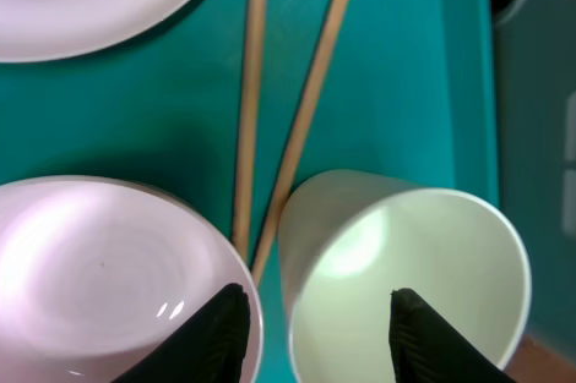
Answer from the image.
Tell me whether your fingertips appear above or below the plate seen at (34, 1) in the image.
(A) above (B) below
(B) below
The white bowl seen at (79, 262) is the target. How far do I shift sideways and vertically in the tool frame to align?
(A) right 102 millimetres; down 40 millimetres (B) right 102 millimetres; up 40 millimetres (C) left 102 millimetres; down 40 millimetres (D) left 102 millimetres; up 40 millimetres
(C) left 102 millimetres; down 40 millimetres
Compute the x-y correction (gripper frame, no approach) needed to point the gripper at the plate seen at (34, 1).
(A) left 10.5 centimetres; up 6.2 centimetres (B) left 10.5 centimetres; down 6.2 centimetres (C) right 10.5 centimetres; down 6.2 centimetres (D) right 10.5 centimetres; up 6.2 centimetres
(A) left 10.5 centimetres; up 6.2 centimetres
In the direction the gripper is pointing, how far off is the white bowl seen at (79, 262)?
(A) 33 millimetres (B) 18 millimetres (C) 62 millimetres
(C) 62 millimetres
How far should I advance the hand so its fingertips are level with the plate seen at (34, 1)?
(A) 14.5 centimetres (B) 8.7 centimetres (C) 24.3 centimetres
(B) 8.7 centimetres
